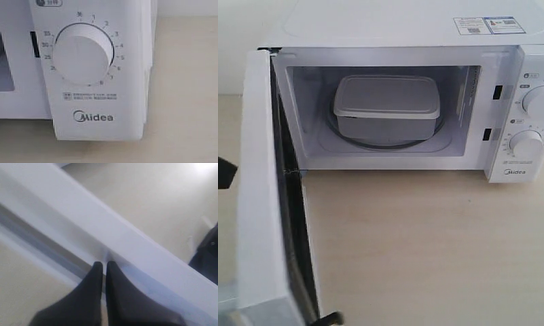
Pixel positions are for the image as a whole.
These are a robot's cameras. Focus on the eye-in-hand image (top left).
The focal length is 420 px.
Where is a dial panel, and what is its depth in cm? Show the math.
Position in the image: (85, 56)
Edge pixels: (72, 82), (93, 26)
Size in pixels = √((93 - 72)² + (82 - 26)²) = 60 px
Real size ≈ 4.8 cm
Distance = focal length · real size / size in pixels = 420 · 4.8 / 60 = 33.6 cm
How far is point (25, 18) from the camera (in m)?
0.347
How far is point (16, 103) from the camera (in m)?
0.407
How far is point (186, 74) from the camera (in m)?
0.518
